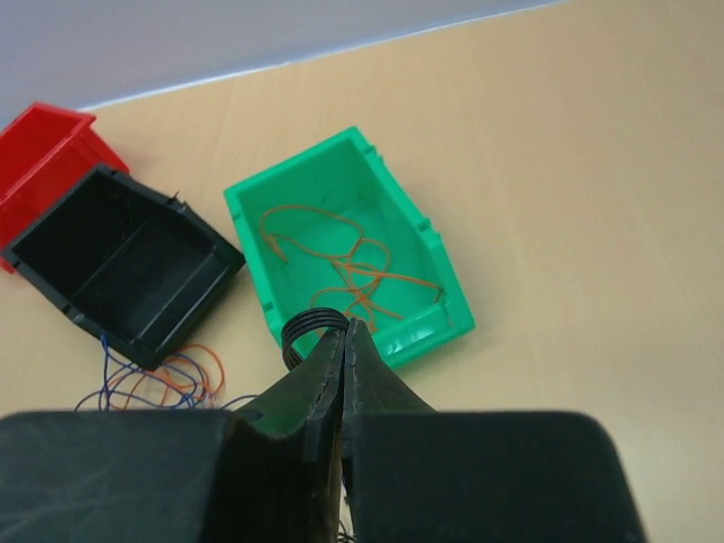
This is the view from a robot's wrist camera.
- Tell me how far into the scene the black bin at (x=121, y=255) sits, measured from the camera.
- Around 18.1in.
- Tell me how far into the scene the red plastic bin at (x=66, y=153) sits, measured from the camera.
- Around 18.1in.
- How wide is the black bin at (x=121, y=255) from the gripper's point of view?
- Around 4.6in.
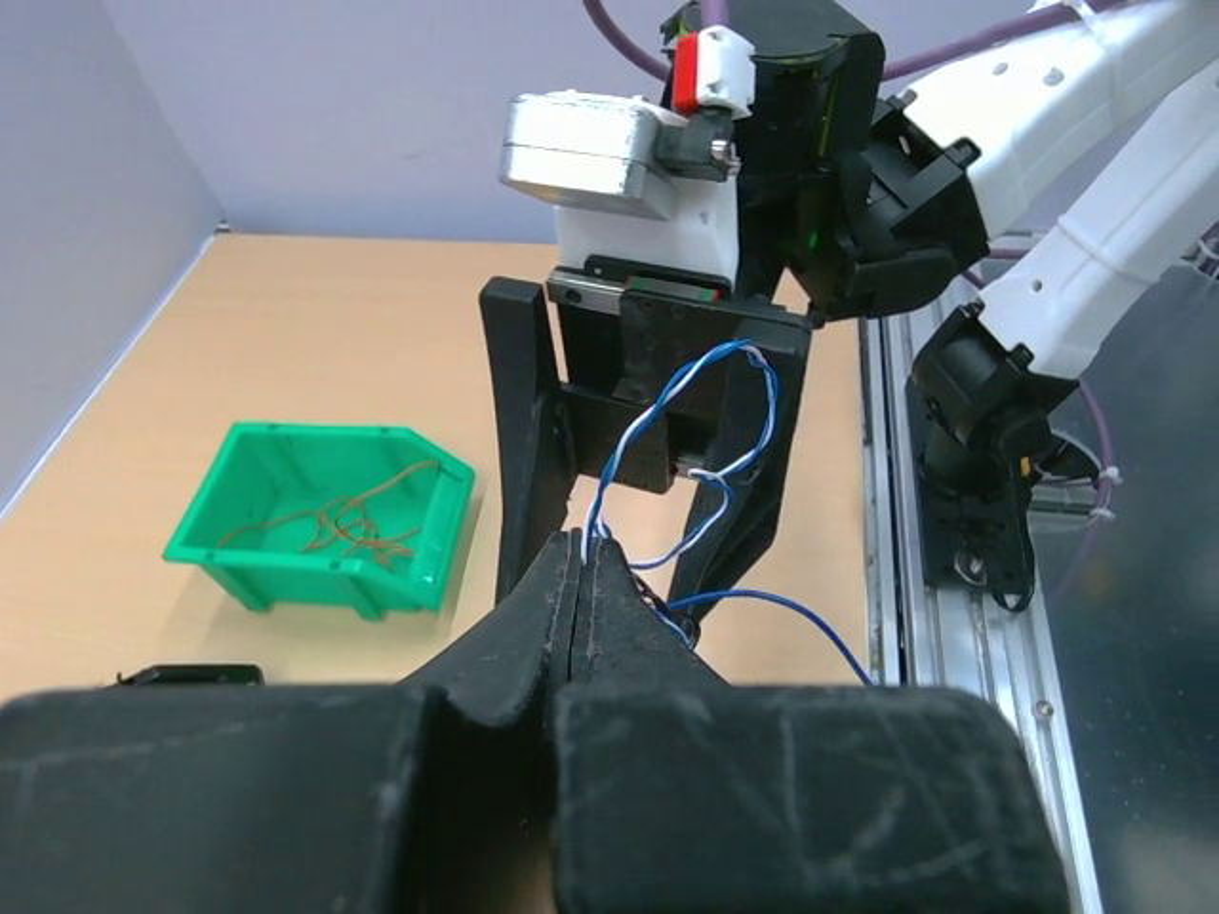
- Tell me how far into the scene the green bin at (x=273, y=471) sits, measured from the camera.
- Around 23.1in.
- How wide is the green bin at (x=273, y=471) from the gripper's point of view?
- Around 5.0in.
